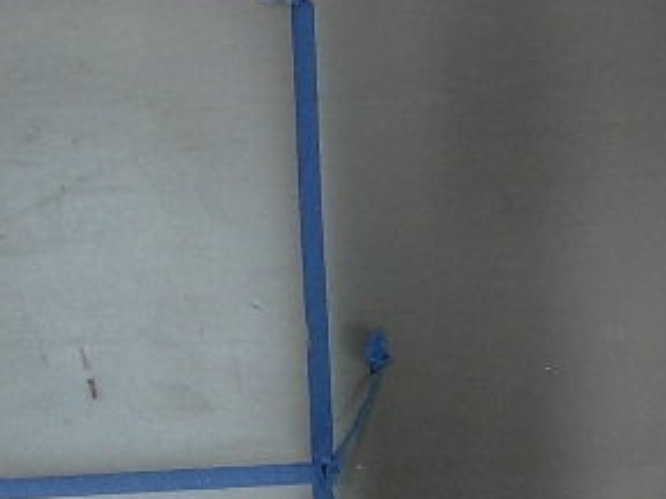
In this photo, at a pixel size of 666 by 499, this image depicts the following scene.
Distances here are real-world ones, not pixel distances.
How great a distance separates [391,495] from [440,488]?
0.88 inches

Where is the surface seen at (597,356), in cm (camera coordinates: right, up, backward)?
(11.9, -4.8, -48.6)

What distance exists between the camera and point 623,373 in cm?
48.7

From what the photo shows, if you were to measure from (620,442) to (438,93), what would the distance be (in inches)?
7.06

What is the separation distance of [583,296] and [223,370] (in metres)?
0.165

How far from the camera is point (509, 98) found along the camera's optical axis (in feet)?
1.530

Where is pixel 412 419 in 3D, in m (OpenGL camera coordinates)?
(0.036, -0.077, -0.490)

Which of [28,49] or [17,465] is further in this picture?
[17,465]

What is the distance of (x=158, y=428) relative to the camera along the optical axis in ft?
1.604

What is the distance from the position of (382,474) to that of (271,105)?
175mm

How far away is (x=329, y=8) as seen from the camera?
1.507 ft

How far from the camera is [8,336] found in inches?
18.95

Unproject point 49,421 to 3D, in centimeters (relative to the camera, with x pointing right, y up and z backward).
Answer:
(-12.8, -7.8, -48.8)

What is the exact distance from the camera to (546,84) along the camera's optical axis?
466 mm

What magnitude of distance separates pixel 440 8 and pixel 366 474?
0.696 ft

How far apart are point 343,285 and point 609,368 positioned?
0.126 metres

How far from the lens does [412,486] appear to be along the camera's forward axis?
19.48 inches

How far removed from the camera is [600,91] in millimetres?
466

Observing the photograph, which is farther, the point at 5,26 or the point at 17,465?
the point at 17,465

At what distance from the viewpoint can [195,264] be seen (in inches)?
18.78
